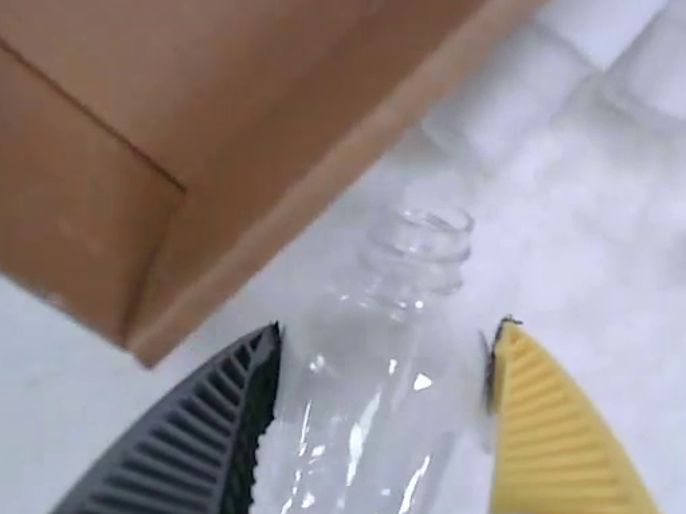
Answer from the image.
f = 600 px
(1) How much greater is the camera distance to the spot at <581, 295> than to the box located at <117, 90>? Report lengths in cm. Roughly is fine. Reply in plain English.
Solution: Along the optical axis, the spot at <581, 295> is offset behind the box located at <117, 90> by 3 cm.
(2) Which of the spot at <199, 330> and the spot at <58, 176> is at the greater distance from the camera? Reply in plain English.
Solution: When the spot at <199, 330> and the spot at <58, 176> are compared by camera distance, the farther is the spot at <199, 330>.
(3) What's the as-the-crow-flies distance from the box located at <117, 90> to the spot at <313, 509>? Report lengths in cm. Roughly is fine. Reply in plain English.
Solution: The vector from the box located at <117, 90> to the spot at <313, 509> has a length of 11 cm.
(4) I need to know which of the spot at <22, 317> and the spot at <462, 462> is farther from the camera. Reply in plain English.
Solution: Comparing the spot at <22, 317> with the spot at <462, 462>, the object at greater depth is the spot at <462, 462>.
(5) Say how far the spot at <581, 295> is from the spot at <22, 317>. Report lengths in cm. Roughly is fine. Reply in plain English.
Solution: The vector from the spot at <581, 295> to the spot at <22, 317> has a length of 13 cm.
